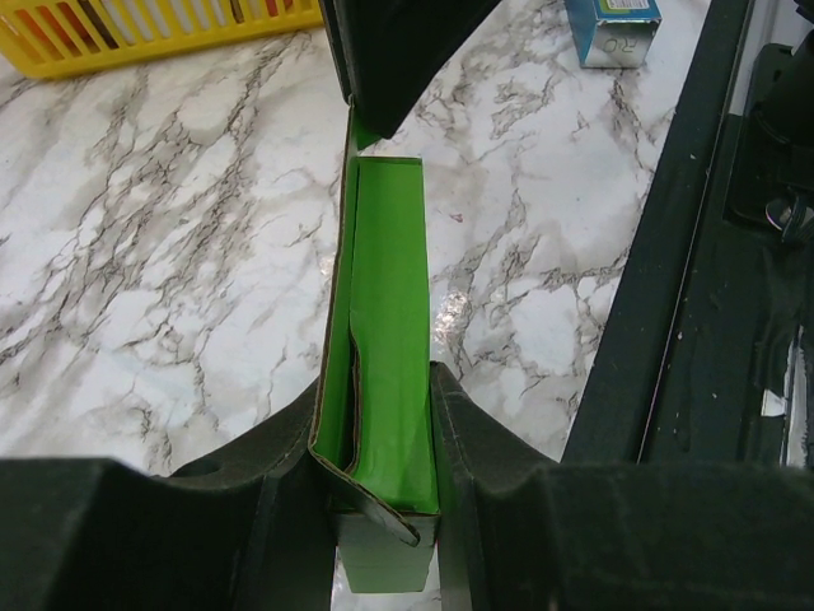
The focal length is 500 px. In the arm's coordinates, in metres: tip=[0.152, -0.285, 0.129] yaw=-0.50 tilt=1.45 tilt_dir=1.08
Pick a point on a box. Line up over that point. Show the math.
Box: pixel (614, 31)
Spot straight below the gripper: (389, 374)
Error right in the picture ~ 0.159 m
Error up in the picture ~ 0.317 m
Picture right, in the arm's axes = (cos(yaw), sin(yaw)) = (cos(-0.50), sin(-0.50)) = (0.878, -0.479)
Picture up, in the arm's axes = (-sin(yaw), cos(yaw)) = (0.479, 0.878)
Move = error right * picture right + error up * picture up = 0.159 * (0.878, -0.479) + 0.317 * (0.479, 0.878) = (0.291, 0.202) m
Target = tip + move = (0.152, -0.285) + (0.291, 0.202) = (0.443, -0.083) m
Distance to move = sqrt(0.291**2 + 0.202**2) = 0.354 m
Already lined up (within 0.02 m)? 0.354 >= 0.02, so no
